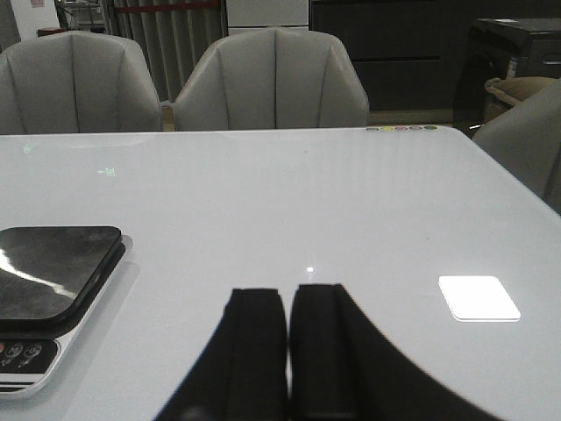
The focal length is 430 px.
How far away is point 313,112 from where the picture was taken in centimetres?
110.3

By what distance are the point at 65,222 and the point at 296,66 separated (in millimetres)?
738

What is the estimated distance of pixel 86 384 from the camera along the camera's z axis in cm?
31.9

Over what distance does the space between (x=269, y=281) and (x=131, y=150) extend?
469 millimetres

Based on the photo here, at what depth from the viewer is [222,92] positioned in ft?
3.640

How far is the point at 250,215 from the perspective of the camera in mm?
547

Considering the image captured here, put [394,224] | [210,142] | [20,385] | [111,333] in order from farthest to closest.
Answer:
1. [210,142]
2. [394,224]
3. [111,333]
4. [20,385]

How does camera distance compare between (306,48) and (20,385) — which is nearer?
(20,385)

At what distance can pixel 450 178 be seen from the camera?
0.629 metres

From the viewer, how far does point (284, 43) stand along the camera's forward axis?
3.660 ft

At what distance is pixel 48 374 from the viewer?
0.298 metres

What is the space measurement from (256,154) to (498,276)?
43.5 cm

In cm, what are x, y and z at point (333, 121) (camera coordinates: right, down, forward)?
(13.7, -19.4, 106.1)

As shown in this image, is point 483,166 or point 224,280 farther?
point 483,166

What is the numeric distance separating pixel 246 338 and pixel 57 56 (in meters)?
1.238

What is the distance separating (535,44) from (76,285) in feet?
5.600

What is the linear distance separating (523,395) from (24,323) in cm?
36.7

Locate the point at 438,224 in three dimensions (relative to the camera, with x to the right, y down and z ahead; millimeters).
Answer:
(190, 29, 513)

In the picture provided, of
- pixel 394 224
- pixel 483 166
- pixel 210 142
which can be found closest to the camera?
pixel 394 224

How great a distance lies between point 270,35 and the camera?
112.7 centimetres

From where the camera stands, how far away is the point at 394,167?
0.672 m

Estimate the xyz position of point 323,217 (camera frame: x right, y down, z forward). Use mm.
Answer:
(56, 22, 537)
